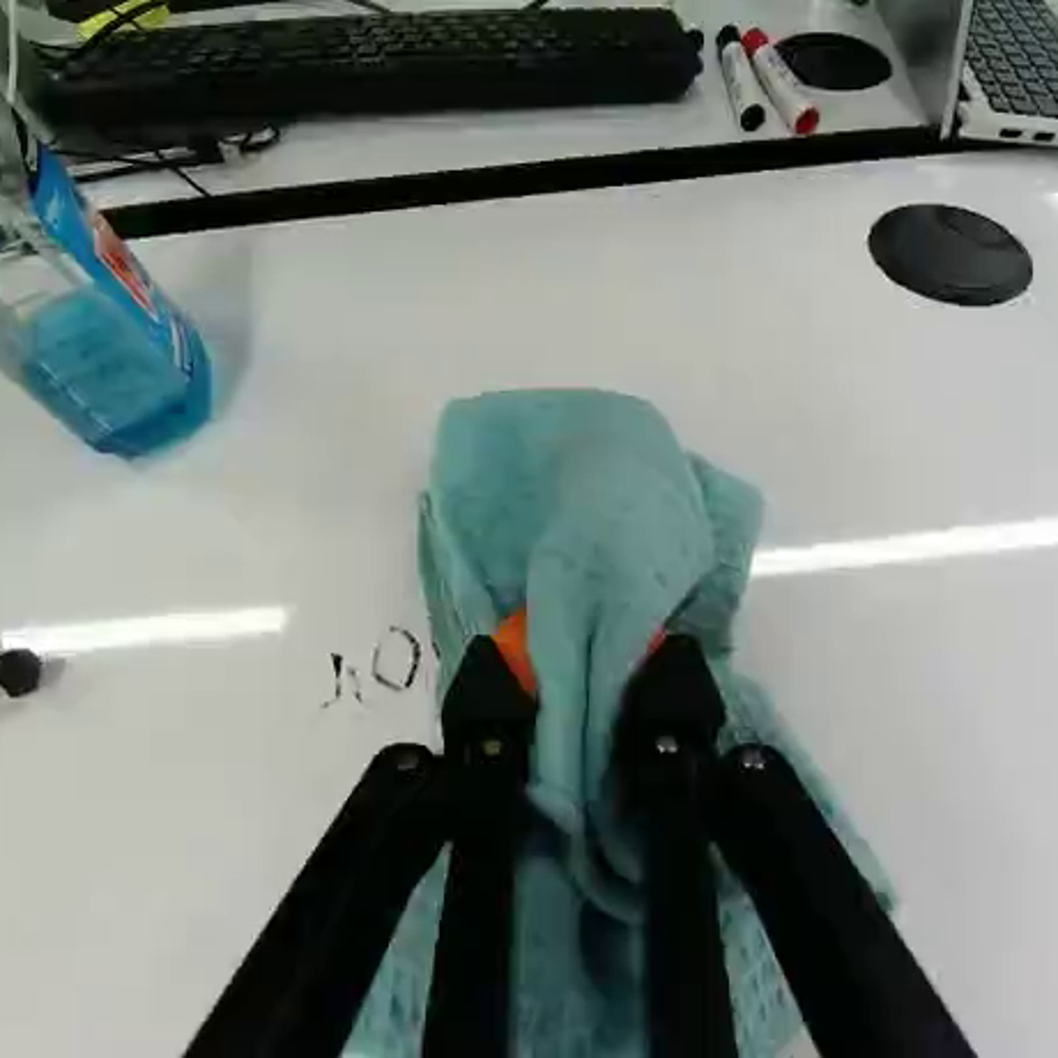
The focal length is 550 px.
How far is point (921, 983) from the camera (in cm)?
8.2
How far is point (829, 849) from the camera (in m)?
0.10
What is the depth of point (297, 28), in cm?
39.3
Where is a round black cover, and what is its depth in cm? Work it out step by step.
Position in the image: (951, 254)
Edge pixels: (869, 236), (1031, 272)
Apparent size = √((1031 − 869)² + (272 − 236)²) = 166 px
Real size ≈ 9.1 cm
Distance from the camera = focal length × real size ÷ apparent size = 550 × 9.1 ÷ 166 = 30.2 cm
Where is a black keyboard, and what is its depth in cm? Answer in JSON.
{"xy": [1031, 67], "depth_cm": 38.2}
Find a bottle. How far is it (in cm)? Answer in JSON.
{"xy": [65, 304], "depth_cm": 20.1}
